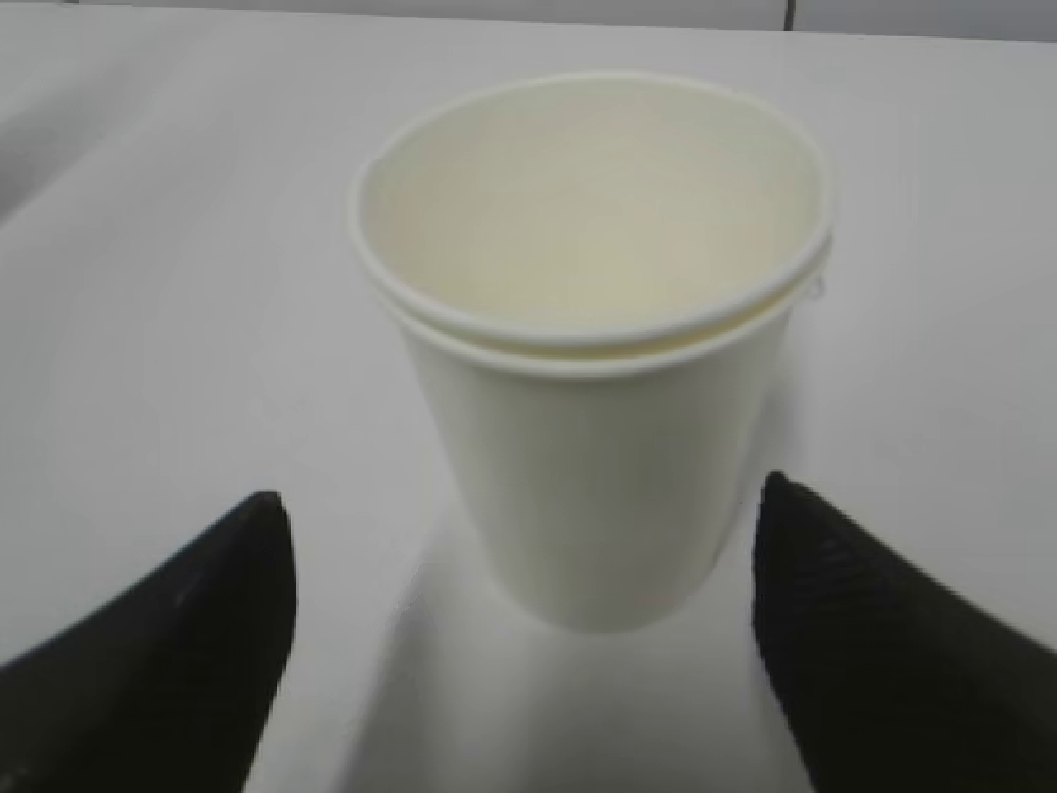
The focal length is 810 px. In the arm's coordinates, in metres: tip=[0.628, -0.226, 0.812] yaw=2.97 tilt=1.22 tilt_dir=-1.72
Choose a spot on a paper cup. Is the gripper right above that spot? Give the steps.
Paper cup: pixel (593, 354)
Where the gripper would land: (524, 536)
Offset right in the image ~ 0.010 m
Offset up in the image ~ 0.005 m
Image right, in the arm's axes = (cos(yaw), sin(yaw)) = (cos(2.97), sin(2.97)) = (-0.985, 0.171)
Image up, in the arm's axes = (-sin(yaw), cos(yaw)) = (-0.171, -0.985)
Move = offset right * image right + offset up * image up = 0.010 * (-0.985, 0.171) + 0.005 * (-0.171, -0.985) = (-0.011, -0.003) m
New position = tip + move = (0.628, -0.226) + (-0.011, -0.003) = (0.617, -0.229) m
Length of the move = sqrt((-0.011)**2 + (-0.003)**2) = 0.011 m
Lined up (within 0.02 m)? 0.011 < 0.02, so yes
